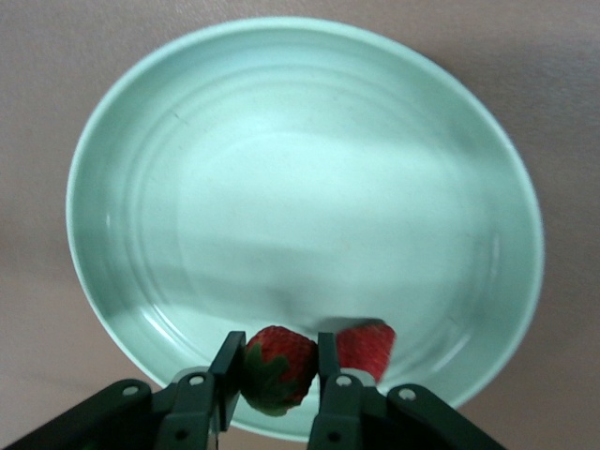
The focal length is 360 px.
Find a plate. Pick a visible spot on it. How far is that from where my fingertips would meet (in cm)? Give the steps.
Where the fingertips would meet: at (280, 366), depth ≈ 16.4 cm
Plate: at (141, 123), depth ≈ 14.6 cm
Forward = object depth − fingertip depth = 14.6 − 16.4 = -1.8 cm
Right of the fingertips ≈ -5.5 cm
Down from the fingertips ≈ -10.5 cm
Total distance = √(forward² + right² + down²) = √((-1.8)² + (-5.5)² + (-10.5)²) = 12.0 cm
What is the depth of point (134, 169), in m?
0.158
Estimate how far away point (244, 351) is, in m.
0.146
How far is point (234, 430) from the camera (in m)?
0.242
